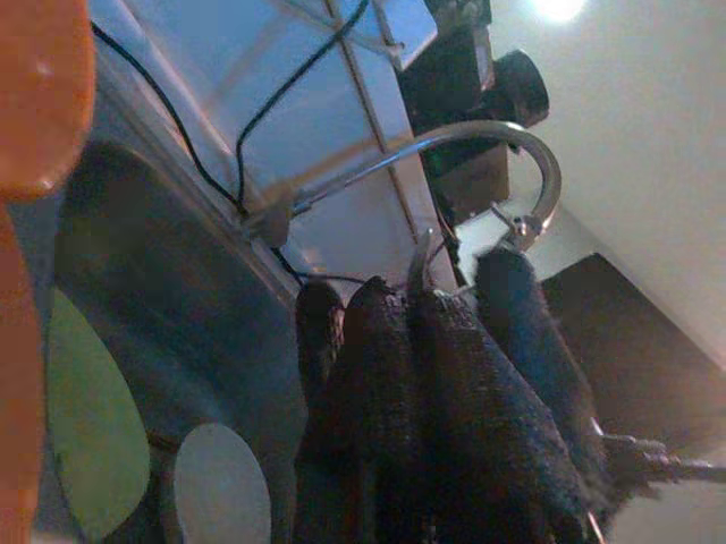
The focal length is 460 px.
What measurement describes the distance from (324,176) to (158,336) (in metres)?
0.253

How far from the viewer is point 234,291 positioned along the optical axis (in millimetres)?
549

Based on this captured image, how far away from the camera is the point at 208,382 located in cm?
54.2

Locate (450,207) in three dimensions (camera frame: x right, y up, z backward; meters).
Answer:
(0.122, 0.098, -0.680)

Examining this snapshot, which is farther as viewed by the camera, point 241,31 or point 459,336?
point 241,31

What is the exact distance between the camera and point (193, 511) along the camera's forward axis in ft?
1.461

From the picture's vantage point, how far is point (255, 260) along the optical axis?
1.826ft

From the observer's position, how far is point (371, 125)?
498 millimetres

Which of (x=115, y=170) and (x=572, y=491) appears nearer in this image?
(x=572, y=491)

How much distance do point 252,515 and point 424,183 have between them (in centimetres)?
43.8

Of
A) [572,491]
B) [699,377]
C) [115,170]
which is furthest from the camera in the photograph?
[699,377]

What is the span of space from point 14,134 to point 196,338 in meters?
0.439

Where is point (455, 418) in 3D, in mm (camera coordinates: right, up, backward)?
(11, -19, -61)

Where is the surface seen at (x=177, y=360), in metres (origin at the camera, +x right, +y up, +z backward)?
(-0.212, -0.096, -0.509)

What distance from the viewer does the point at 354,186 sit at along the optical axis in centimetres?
55.3

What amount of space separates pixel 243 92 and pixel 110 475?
36.0cm

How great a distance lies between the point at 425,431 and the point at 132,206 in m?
0.430

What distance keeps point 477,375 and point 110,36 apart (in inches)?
17.18

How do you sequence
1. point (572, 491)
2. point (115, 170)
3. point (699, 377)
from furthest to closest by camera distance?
1. point (699, 377)
2. point (115, 170)
3. point (572, 491)

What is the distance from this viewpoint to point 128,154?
38.6cm

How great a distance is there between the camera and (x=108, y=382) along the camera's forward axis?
0.417 metres

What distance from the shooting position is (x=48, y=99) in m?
0.131

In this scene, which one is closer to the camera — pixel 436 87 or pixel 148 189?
pixel 148 189
